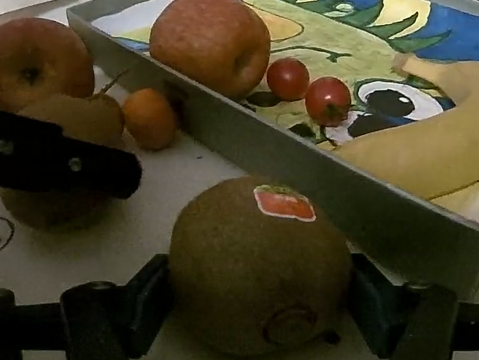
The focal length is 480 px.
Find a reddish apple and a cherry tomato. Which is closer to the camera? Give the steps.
Reddish apple: pixel (209, 37), depth ~ 23.3 cm
Cherry tomato: pixel (287, 77), depth ~ 26.4 cm
Compare the depths: 23.3 < 26.4
Closer to the camera: reddish apple
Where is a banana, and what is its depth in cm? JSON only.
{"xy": [429, 157], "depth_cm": 18.3}
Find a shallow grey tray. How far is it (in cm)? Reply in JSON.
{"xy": [414, 239], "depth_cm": 14.8}
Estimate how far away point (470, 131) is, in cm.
19.1
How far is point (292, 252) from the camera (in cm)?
11.3
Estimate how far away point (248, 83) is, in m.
0.256
